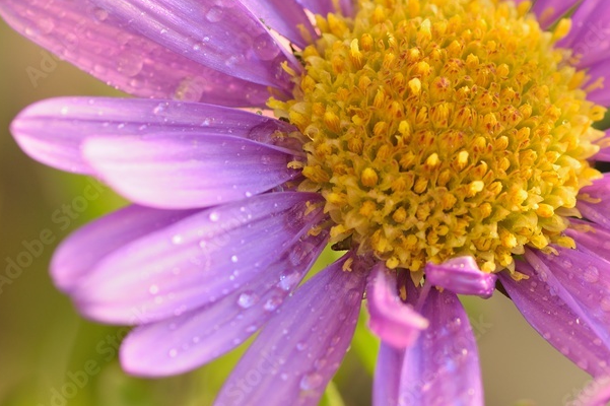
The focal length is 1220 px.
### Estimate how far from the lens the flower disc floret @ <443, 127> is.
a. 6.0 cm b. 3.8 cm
a

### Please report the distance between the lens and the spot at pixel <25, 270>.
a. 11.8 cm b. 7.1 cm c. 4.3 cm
b

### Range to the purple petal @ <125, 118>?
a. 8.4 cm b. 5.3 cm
b

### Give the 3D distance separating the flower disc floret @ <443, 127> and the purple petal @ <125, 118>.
1.6 cm.

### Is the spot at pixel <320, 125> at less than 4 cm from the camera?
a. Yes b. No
b

